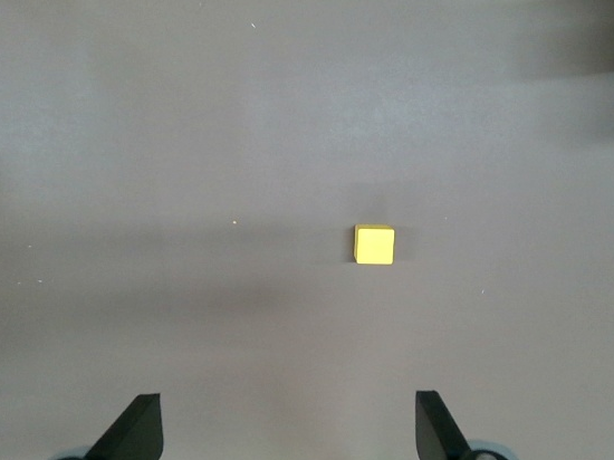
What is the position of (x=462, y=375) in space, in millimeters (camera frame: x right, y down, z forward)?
(248, 232, 673)

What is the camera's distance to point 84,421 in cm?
70.6

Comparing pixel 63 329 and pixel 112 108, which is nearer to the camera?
pixel 112 108

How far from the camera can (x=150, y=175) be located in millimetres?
635

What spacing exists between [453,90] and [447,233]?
8.00 inches

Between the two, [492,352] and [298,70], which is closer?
[298,70]

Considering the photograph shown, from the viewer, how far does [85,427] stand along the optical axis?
2.321 feet

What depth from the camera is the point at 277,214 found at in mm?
640

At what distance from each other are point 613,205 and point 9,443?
1.03 metres

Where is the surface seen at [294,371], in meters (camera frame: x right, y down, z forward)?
(-0.020, 0.225, 0.681)

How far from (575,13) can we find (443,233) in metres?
0.34

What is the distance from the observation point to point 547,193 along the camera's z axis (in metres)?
0.62

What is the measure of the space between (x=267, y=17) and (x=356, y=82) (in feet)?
0.49

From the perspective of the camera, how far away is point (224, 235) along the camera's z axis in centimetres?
64.7

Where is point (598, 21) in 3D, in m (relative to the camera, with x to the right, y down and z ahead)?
(0.397, -0.283, 0.582)

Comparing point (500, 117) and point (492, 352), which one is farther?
point (492, 352)

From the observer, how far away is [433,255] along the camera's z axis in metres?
0.64

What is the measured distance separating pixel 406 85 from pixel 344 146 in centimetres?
12.0

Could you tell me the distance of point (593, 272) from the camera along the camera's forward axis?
639mm

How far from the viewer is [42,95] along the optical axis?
621 millimetres

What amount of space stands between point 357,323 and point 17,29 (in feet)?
2.09
